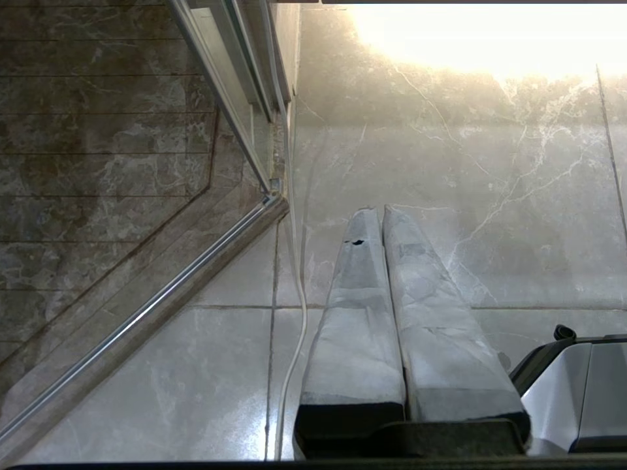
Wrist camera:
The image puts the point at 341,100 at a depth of 28 in.
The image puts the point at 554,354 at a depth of 15 in.
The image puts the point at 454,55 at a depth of 29 in.
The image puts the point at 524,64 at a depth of 29 in.
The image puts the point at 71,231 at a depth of 26 in.
